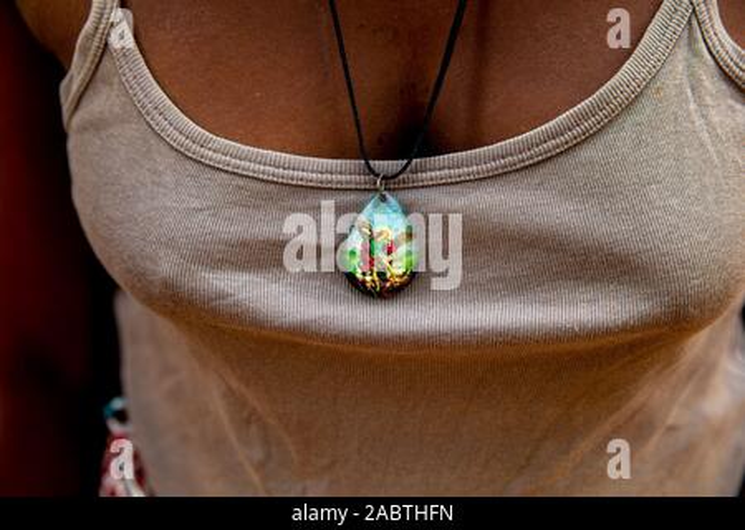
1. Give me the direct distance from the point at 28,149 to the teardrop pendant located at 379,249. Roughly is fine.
9 in
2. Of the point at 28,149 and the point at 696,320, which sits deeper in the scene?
the point at 28,149
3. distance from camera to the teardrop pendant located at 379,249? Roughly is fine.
20 in
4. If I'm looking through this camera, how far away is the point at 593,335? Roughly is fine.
21 in
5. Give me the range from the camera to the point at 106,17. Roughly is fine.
21 in
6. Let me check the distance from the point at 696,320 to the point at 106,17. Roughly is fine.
11 in
